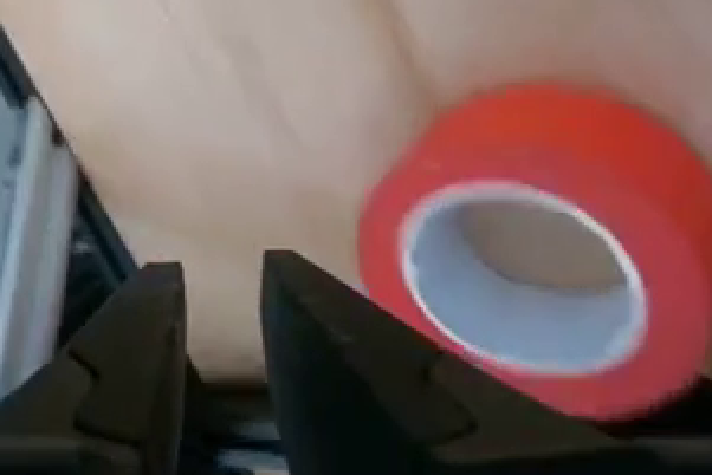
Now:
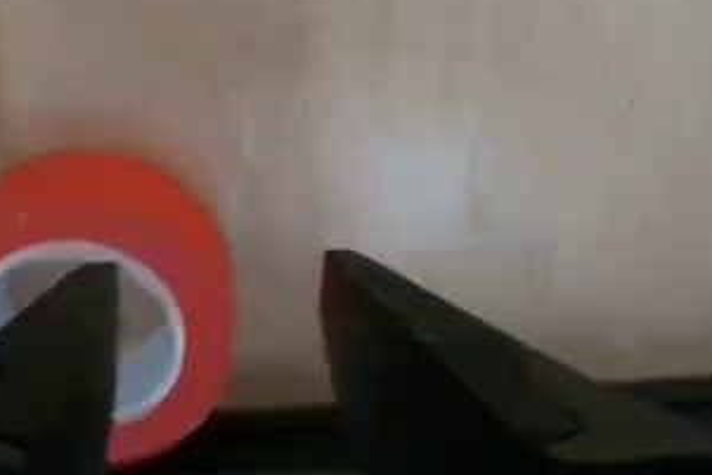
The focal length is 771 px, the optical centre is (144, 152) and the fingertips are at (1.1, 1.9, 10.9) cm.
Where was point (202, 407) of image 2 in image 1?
[678, 363]
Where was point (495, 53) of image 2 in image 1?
out of view
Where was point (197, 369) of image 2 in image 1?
[661, 319]
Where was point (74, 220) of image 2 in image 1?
[494, 159]
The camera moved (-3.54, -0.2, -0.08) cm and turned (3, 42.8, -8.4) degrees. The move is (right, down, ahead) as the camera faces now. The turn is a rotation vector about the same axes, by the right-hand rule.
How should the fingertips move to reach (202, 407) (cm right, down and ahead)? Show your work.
Match in image 1: (678, 363)
Lens distortion: small
Corrected for the turn = (678, 363) rotated by (-3, -42.8, 8.4) degrees = (6, 396)
Parallax in x = 6 - 202 = -196 px
Pixels from centre = 6 - 144 = -138 px
Depth = (focal length * move right - pixels from centre * move ahead) / parallax = (771 * (-3.54) - (-138) * (-0.08)) / (-196) = (-2729.34 - 11.04) / (-196) = -2740.38 / (-196) = 14.0 cm
Right of the camera = (x - centre x) * depth / focal length = (202 - 144) * 14.0 / 771 = 1.1 cm
Down from the camera = (y - centre y) * depth / focal length = (407 - 152) * 14.0 / 771 = 4.6 cm
Offset = (right, down, depth) - fingertips = (1.1, 4.6, 14.0) - (1.1, 1.9, 10.9) = (0.0, 2.7, 3.1) cm
Between the fingers? no
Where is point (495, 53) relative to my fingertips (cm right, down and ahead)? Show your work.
Match in image 1: out of view, so can't triangulate
Depth by eye: about 14.4 cm
Right of the camera = (x - centre x) * depth / focal length = (495 - 144) * 14.4 / 771 = 6.6 cm
Down from the camera = (y - centre y) * depth / focal length = (53 - 152) * 14.4 / 771 = -1.8 cm
Offset = (right, down, depth) - fingertips = (6.6, -1.8, 14.4) - (1.1, 1.9, 10.9) = (5.5, -3.7, 3.5) cm
Between the fingers? no
